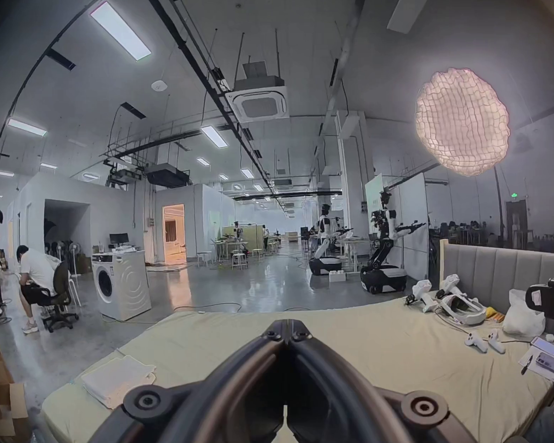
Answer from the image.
How far does point (158,113) lie from the point of view of this shot? (Unit: metres) Digits only.
5.32
Which has the larger depth value, point (395,275) or point (285,205)?
point (285,205)
Estimate how far from the lens point (217,286) is. (Unit: metres) Digits only.
3.86
Between point (416,290) and point (233,75), which is nearer the lens?
point (416,290)
How far into the scene is point (401,305), counting from the camera? (Unit: metres) Digits only.
1.04
